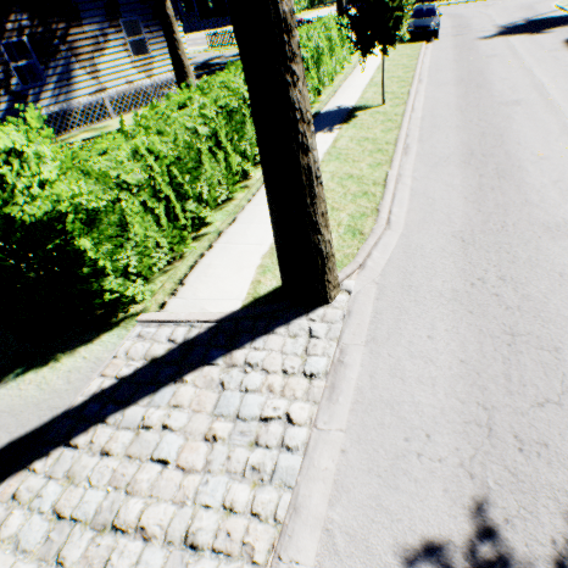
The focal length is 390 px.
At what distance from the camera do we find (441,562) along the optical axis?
10.0 ft

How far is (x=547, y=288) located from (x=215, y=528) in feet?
17.6

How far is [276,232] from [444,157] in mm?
6531

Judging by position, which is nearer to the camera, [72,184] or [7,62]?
[72,184]

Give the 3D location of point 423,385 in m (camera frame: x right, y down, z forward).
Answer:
(1.69, 1.23, 4.50)

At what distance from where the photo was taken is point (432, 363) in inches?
187

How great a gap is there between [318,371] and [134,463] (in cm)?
236

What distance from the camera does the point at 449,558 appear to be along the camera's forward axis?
3067 millimetres

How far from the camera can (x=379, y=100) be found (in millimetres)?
14740

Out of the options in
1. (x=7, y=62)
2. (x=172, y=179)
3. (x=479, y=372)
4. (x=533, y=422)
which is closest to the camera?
(x=533, y=422)

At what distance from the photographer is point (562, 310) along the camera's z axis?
16.6 feet

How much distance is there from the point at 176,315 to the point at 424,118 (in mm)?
10579

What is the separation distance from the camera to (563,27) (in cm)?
2156

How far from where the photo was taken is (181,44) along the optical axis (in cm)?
1703

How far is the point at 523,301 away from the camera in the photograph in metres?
5.31

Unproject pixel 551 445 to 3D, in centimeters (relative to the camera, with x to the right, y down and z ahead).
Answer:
(271, 164, 364)

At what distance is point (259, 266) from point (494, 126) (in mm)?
8712

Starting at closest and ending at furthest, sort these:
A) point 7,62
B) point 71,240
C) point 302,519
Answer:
1. point 302,519
2. point 71,240
3. point 7,62

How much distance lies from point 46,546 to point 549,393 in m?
5.46

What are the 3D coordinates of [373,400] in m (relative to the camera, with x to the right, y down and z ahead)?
(1.07, 1.39, 4.46)

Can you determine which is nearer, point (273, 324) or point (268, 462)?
point (268, 462)

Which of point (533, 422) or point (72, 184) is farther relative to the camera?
point (72, 184)

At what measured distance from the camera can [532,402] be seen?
13.3ft
